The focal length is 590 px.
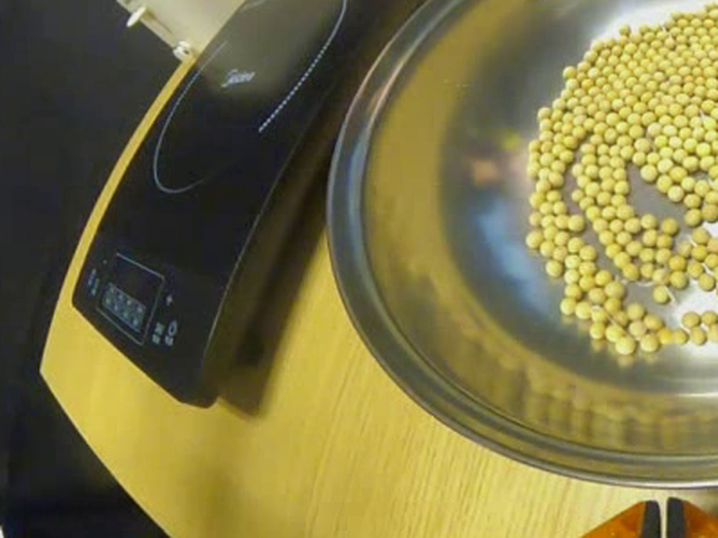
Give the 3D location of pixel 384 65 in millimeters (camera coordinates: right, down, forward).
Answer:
(4, -98, 244)

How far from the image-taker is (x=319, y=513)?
0.281 meters

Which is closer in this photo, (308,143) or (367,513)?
(367,513)

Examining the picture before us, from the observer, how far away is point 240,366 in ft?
1.193

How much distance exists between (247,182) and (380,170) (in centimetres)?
13.1

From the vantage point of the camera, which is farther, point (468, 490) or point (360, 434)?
point (360, 434)

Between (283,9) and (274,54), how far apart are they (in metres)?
0.073

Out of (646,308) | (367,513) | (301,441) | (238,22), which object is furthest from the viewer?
(238,22)

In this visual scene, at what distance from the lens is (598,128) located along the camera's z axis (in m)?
0.223

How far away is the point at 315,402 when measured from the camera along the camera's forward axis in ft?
1.007

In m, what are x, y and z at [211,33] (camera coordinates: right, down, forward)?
(-0.192, -0.269, 0.577)

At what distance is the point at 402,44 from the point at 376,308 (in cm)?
13.5

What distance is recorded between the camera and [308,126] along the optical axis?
0.324 meters

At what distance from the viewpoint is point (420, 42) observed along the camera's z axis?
0.243 metres

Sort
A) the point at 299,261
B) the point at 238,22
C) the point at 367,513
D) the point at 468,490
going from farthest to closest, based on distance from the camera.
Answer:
the point at 238,22 → the point at 299,261 → the point at 367,513 → the point at 468,490

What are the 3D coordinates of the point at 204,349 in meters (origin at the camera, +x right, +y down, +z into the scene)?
(-0.086, 0.045, 0.299)

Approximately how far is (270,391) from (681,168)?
0.258 meters

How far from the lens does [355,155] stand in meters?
0.232

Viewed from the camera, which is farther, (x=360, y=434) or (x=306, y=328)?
(x=306, y=328)

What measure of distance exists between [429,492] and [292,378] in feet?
0.378

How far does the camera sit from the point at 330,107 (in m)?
0.329

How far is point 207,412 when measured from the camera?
0.376m

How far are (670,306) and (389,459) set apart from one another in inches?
6.04
